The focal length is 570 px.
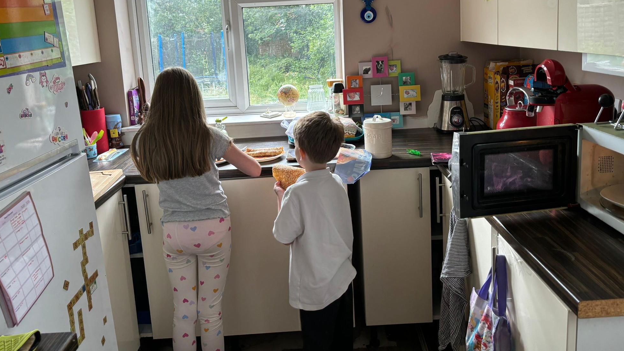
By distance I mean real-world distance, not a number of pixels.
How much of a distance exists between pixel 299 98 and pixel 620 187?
5.83ft

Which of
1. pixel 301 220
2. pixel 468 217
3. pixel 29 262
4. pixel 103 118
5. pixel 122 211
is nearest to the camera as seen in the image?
pixel 29 262

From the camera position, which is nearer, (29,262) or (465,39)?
(29,262)

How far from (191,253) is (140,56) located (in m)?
1.35

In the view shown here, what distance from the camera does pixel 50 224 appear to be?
4.22 ft

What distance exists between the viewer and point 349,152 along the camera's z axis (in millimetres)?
2248

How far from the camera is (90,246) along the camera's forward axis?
59.6 inches

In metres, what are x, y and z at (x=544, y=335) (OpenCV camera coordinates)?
(0.53, 0.37, 1.29)

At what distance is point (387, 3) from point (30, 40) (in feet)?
6.12

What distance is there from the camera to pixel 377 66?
2770 millimetres

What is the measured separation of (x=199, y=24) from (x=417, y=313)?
71.5 inches

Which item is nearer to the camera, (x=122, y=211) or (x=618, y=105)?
(x=618, y=105)

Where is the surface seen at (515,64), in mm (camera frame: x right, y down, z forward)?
(916, -499, 2542)

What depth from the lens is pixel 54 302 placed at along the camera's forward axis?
1.27 m

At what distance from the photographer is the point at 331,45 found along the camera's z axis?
299cm

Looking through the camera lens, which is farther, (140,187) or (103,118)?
(103,118)

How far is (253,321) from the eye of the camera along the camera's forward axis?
2.43 m

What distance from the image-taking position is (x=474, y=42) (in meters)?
2.69

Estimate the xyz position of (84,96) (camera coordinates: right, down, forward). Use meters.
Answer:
(-1.05, -0.37, 2.61)

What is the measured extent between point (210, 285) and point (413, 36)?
1.54 meters

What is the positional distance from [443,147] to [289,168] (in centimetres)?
72

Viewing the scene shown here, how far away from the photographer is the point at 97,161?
2481 mm

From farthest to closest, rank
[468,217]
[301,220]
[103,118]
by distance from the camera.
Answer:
1. [103,118]
2. [301,220]
3. [468,217]
